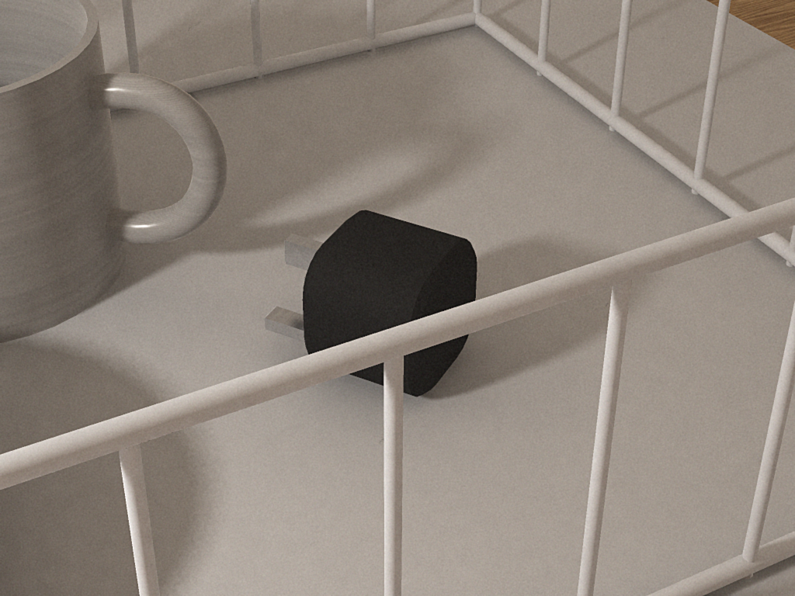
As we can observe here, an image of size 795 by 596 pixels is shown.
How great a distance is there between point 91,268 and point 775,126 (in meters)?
0.250

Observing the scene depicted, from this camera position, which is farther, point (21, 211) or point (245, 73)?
point (245, 73)

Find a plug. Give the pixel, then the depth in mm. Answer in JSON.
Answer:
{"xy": [379, 289], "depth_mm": 379}

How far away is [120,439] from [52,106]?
18.6 centimetres

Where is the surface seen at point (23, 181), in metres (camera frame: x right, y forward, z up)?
(-0.101, 0.394, 0.032)

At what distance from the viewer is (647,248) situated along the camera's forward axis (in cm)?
26.8

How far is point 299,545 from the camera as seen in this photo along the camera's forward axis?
0.355 metres

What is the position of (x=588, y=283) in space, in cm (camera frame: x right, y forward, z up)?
(3.4, 26.1, 0.3)

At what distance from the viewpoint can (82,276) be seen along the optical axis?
0.425 meters

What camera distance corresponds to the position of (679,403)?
0.398 meters

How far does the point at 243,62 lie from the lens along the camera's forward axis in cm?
56.0

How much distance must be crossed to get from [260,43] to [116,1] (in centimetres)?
9.4

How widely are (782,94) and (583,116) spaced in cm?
7.8

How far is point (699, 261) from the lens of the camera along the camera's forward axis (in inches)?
17.83

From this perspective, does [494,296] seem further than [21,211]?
No

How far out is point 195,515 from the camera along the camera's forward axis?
362 millimetres

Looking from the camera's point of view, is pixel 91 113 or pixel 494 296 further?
pixel 91 113

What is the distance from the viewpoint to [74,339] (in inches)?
16.52
